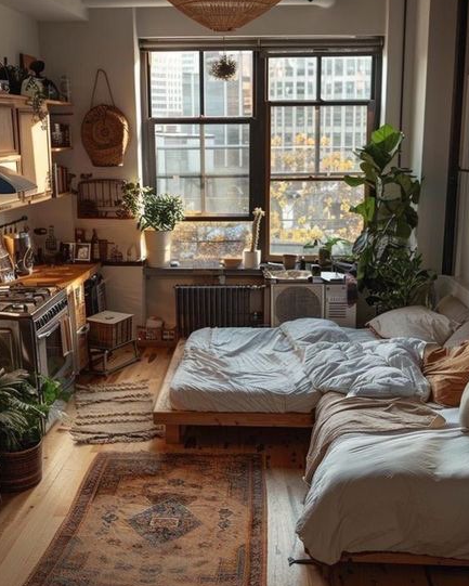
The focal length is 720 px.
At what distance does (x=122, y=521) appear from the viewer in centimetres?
402

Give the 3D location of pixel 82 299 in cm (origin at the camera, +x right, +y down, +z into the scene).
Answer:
(-129, 6, 614)

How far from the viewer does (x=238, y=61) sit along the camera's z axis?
6.73m

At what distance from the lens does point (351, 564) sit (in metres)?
3.62

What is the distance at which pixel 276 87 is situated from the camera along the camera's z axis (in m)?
6.74

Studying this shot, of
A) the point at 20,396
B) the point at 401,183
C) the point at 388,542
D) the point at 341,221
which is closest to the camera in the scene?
the point at 388,542

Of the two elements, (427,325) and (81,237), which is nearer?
(427,325)

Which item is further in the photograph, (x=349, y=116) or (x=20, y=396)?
(x=349, y=116)

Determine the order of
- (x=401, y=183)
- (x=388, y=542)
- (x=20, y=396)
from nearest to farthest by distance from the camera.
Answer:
(x=388, y=542)
(x=20, y=396)
(x=401, y=183)

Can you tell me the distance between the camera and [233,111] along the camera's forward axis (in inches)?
269

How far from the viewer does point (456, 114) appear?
582cm

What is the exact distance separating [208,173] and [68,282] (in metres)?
1.93

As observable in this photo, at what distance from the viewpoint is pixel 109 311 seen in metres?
6.80

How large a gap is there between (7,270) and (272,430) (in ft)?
7.89

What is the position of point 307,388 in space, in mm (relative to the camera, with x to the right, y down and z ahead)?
(491, 644, 4824)

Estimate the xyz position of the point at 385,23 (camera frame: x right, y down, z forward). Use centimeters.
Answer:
(135, -242, 641)

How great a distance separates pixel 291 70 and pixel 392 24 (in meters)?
0.99

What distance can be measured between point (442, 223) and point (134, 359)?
299 centimetres

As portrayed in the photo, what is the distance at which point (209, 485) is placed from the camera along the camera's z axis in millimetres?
4410

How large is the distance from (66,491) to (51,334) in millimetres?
1241

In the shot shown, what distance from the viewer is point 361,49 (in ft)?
21.7

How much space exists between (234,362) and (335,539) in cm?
210

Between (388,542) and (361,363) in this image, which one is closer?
(388,542)
